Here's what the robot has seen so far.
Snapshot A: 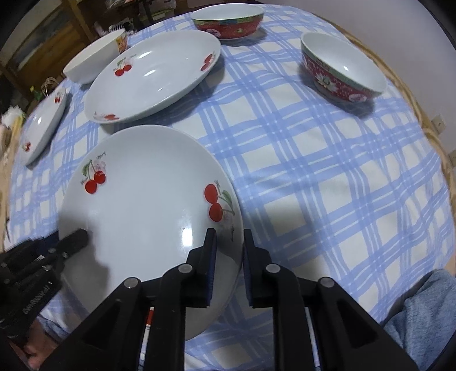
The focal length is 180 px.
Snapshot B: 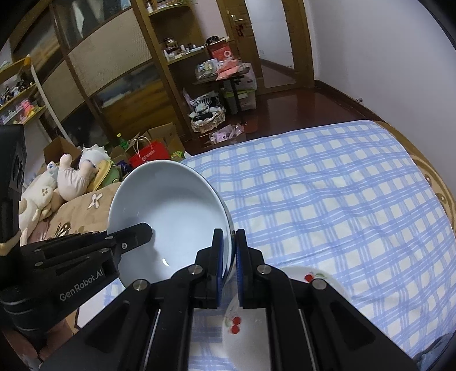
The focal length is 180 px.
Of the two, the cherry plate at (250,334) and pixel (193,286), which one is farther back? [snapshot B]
The cherry plate at (250,334).
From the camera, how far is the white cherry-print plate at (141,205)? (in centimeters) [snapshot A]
14.5 centimeters.
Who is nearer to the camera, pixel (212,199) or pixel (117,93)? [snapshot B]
Pixel (212,199).
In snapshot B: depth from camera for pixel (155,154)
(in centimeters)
102.3 centimeters.
